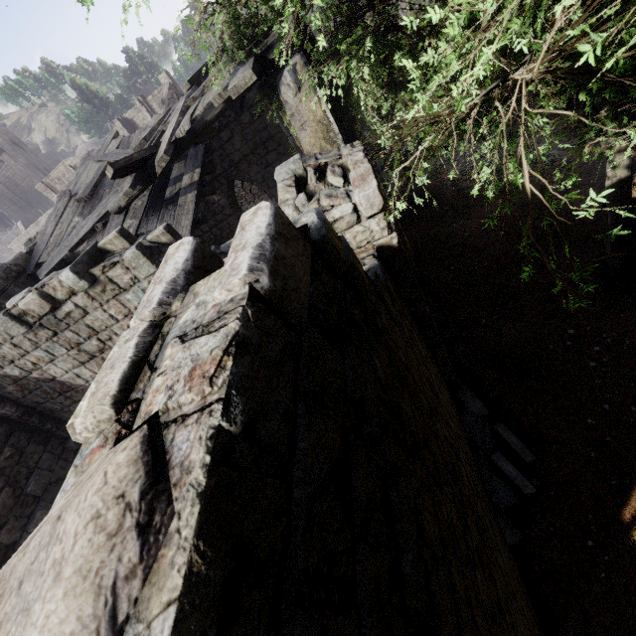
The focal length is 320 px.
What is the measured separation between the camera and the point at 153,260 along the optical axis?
4.99 metres

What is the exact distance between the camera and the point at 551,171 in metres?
11.7

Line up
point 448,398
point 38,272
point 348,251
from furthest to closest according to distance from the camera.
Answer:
point 38,272 > point 448,398 > point 348,251

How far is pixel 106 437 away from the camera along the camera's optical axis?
41.6 inches

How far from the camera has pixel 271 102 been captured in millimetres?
7531

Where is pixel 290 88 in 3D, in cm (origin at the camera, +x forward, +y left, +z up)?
(565, 49, 407)

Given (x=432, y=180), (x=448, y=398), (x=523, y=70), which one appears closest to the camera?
(x=523, y=70)

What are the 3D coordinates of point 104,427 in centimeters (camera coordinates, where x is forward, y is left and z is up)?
(110, 73, -38)

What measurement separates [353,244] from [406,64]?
277 centimetres

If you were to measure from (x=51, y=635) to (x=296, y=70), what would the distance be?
7.04 meters

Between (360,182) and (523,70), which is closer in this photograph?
(523,70)

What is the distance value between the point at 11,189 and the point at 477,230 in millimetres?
80098

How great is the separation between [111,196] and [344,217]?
894cm

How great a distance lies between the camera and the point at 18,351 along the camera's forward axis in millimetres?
6449

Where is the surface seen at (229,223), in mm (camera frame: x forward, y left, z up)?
(15078, 4217, 4500)

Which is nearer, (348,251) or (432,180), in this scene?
(348,251)

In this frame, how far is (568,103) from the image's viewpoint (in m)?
5.77

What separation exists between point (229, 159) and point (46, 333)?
9715 millimetres

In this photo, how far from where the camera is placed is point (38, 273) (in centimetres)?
910

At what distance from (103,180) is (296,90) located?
8766 millimetres

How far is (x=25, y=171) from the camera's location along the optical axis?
57188 mm

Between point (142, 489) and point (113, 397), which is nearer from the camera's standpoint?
point (142, 489)

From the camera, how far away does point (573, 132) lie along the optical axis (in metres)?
12.3
